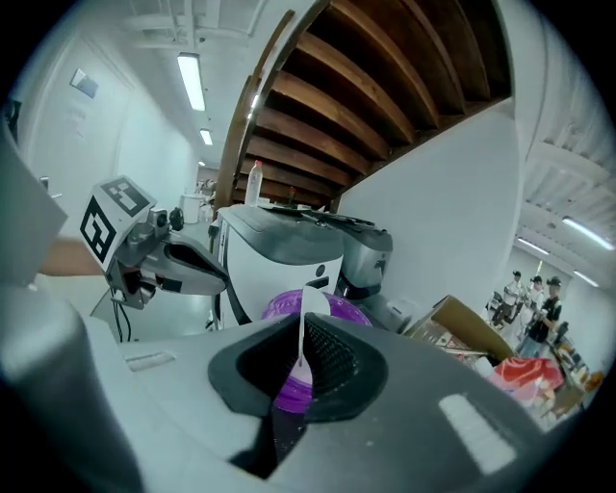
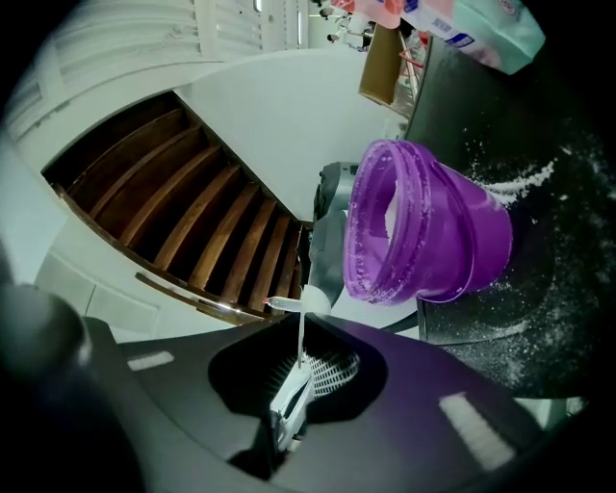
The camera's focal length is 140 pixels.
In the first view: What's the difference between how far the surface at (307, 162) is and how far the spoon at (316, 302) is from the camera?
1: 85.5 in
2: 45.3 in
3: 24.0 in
2
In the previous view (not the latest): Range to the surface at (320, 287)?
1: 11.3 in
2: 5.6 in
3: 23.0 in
3
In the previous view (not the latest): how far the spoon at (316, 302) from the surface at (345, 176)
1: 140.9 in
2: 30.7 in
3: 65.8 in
3
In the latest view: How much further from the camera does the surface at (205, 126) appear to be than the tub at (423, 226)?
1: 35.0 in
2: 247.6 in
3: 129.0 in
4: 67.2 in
1
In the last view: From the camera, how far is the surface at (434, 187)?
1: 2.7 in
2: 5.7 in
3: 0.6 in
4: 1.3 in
1
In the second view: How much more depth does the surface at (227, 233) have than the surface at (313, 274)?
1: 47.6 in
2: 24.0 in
2
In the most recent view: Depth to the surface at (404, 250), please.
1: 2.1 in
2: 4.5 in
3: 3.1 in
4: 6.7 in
3
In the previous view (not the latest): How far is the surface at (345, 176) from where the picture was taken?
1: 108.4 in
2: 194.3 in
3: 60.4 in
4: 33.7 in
3
